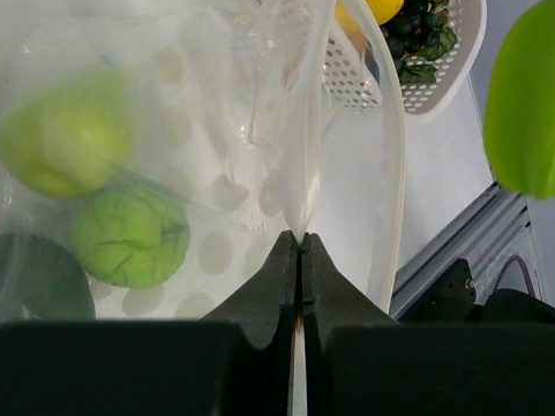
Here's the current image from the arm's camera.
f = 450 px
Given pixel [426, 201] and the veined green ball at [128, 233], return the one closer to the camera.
Comparing pixel [426, 201] and the veined green ball at [128, 233], the smaller distance from the camera belongs to the veined green ball at [128, 233].
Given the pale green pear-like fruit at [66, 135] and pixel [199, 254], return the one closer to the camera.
Comparing the pale green pear-like fruit at [66, 135] and pixel [199, 254], the smaller distance from the camera belongs to the pale green pear-like fruit at [66, 135].
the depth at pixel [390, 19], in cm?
Looking through the camera, pixel [390, 19] is about 44.0 cm away.
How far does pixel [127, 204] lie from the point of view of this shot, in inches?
Pixel [127, 204] has a depth from the camera of 11.4 in.
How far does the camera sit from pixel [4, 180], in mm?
Measured from the camera, pixel [4, 180] is 294 mm away.
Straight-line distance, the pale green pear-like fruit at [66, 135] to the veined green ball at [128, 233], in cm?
The vector from the pale green pear-like fruit at [66, 135] to the veined green ball at [128, 233] has a length of 6.9 cm.
